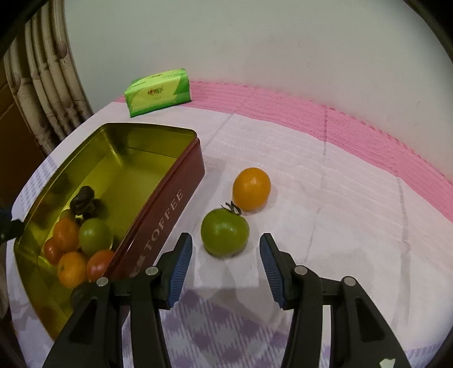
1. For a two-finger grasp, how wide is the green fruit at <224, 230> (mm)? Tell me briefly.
Roughly 36 millimetres.
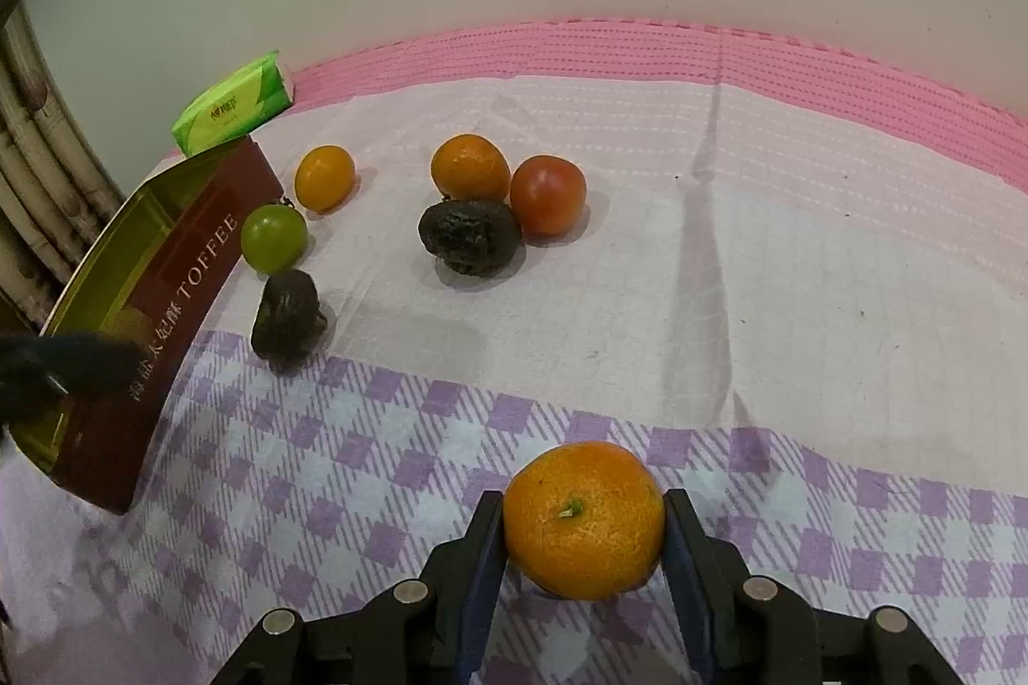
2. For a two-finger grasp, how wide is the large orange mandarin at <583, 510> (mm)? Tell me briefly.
Roughly 37 millimetres.
